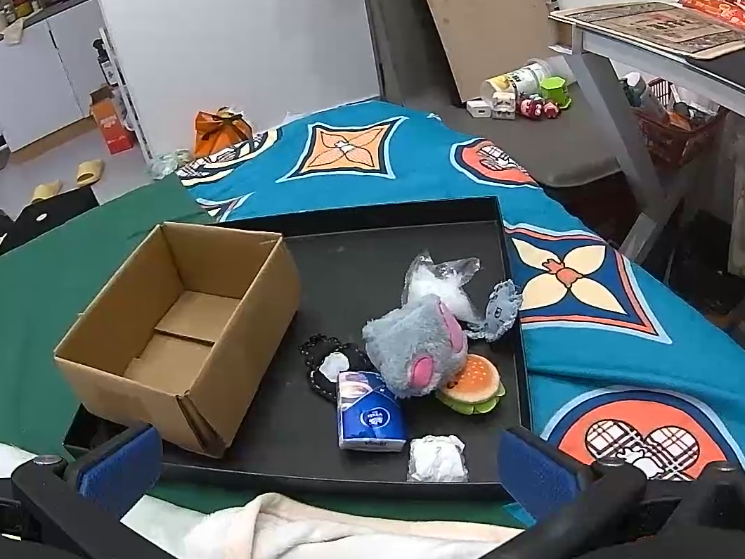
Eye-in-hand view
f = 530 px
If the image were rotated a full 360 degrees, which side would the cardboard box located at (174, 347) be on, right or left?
Left
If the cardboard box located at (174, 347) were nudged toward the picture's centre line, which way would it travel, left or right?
Right
